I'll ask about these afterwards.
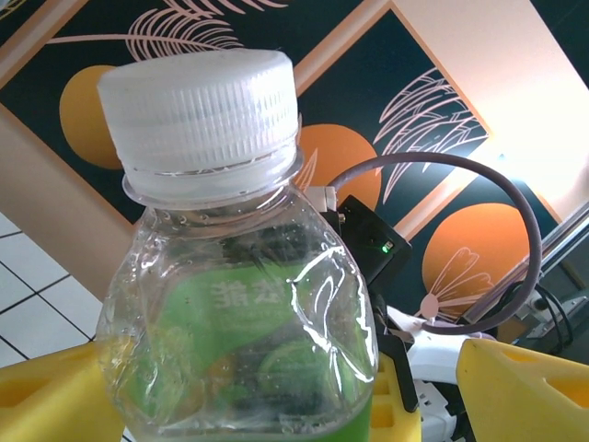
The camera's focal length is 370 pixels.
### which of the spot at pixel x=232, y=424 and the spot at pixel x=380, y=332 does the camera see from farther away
spot at pixel x=380, y=332

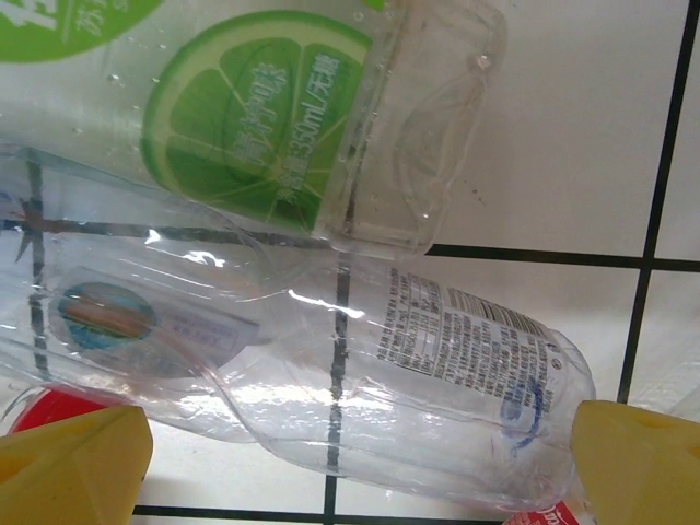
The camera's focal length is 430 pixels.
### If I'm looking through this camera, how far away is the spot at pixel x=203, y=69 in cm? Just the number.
7.6

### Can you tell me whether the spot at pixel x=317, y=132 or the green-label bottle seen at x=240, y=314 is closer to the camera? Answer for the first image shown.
green-label bottle seen at x=240, y=314

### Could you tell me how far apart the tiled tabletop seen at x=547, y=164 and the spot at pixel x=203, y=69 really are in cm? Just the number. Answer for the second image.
10.7

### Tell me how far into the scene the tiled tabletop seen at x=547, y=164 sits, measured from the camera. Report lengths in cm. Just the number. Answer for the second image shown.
13.6

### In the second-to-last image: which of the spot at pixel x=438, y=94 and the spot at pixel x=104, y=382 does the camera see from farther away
spot at pixel x=438, y=94

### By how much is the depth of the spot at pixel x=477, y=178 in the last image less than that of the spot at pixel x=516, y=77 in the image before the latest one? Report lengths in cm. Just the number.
55.1

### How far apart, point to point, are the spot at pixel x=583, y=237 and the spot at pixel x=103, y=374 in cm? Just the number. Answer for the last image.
16.3

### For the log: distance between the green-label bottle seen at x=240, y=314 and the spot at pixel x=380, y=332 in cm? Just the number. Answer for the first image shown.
13.4

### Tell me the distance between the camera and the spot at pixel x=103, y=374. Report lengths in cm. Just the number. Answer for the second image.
13.9

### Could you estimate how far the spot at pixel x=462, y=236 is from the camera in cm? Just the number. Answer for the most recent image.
13.9

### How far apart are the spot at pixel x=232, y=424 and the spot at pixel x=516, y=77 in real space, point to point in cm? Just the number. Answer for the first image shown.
82.4

